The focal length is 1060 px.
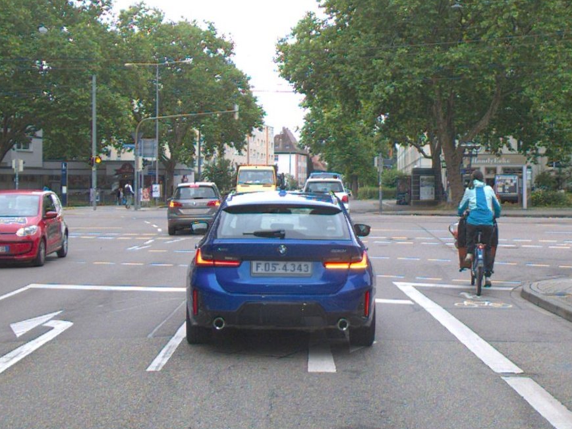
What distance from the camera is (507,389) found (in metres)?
8.24

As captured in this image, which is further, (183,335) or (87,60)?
(87,60)

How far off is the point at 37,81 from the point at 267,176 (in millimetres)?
33864

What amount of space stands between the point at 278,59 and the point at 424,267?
4533 centimetres

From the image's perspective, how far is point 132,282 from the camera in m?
17.8

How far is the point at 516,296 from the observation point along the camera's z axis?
15675 millimetres

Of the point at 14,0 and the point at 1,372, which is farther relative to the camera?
the point at 14,0

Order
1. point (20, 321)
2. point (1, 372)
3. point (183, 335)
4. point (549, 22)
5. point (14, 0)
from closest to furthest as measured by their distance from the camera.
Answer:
point (1, 372) < point (183, 335) < point (20, 321) < point (549, 22) < point (14, 0)

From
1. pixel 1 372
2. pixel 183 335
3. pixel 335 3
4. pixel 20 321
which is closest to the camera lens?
pixel 1 372

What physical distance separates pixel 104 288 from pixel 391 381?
9027mm

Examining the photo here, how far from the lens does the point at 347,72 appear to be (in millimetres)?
61927

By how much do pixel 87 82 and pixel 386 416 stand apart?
2953 inches

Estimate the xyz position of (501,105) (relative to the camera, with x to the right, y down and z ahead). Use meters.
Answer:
(14.92, -7.16, 72.74)

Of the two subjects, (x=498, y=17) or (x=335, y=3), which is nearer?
(x=335, y=3)

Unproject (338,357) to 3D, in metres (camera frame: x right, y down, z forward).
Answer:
(0.47, 1.22, 9.56)

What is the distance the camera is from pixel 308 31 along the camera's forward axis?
215 feet

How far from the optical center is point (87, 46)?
78.7 m

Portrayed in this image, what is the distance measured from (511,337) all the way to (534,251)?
13.9 meters

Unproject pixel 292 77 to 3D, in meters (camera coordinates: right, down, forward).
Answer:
(0.40, -7.76, 62.91)

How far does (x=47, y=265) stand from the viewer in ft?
70.7

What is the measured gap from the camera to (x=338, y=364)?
920 cm

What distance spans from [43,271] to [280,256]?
39.7 ft

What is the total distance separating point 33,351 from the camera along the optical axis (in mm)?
10243
